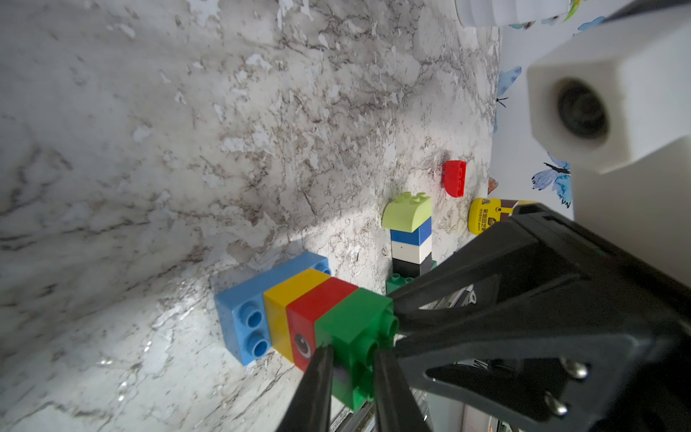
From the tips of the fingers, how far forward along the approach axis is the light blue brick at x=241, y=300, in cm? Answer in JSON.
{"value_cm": 2.5}
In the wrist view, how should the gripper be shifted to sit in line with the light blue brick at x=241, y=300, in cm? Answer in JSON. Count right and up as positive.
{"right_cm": -5.2, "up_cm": 0.3}
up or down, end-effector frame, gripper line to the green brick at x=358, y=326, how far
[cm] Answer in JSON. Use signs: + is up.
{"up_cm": 1.1}
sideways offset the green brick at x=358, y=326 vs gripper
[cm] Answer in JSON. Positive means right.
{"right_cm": 0.4}
